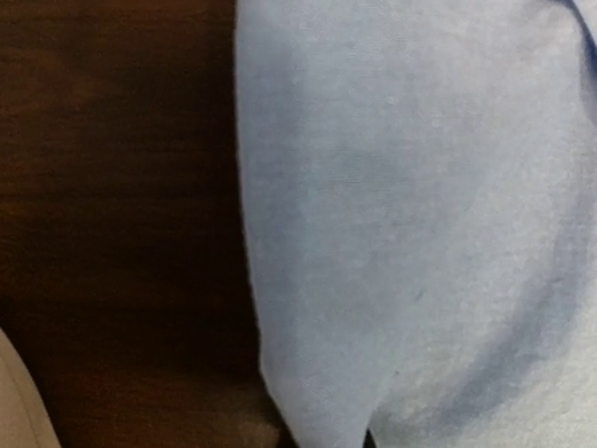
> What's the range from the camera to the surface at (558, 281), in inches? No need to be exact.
3 inches
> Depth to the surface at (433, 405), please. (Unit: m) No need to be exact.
0.08 metres
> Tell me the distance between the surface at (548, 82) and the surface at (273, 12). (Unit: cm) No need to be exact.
5 centimetres
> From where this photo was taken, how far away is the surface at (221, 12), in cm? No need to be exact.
10 centimetres
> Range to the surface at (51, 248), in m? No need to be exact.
0.11 metres
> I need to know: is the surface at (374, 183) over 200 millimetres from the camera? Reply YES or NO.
NO
